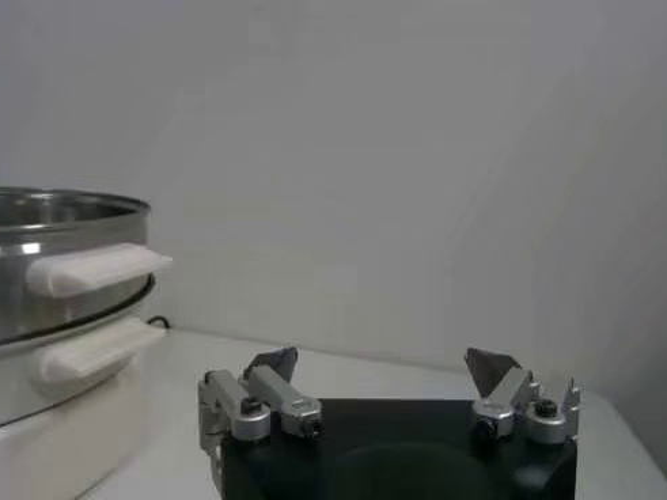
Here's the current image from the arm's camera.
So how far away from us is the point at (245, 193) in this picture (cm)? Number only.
65.4
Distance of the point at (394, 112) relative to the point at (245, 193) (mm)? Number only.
244
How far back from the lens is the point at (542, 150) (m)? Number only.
0.505
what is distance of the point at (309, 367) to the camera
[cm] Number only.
55.3
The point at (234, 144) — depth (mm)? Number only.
651
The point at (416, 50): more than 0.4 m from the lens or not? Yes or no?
yes
